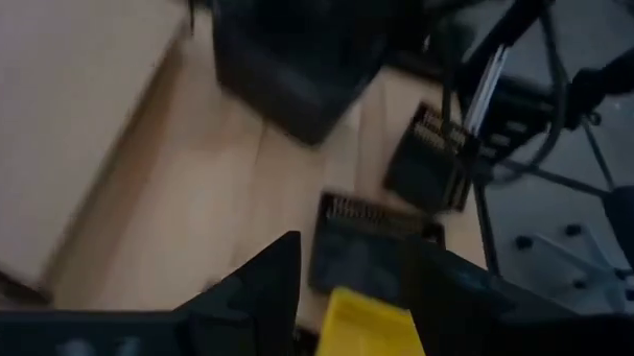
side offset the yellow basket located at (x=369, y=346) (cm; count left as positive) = -3.8
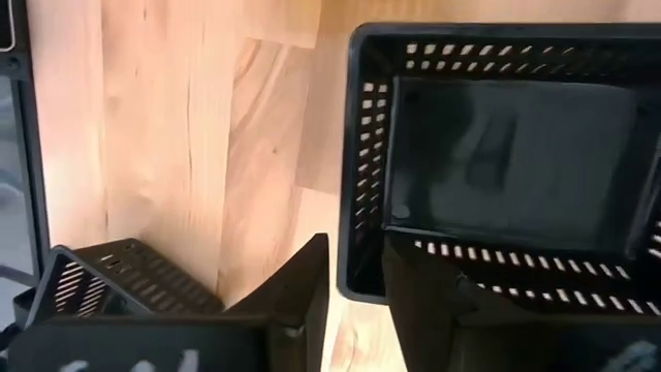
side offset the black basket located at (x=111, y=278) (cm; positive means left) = 13.6
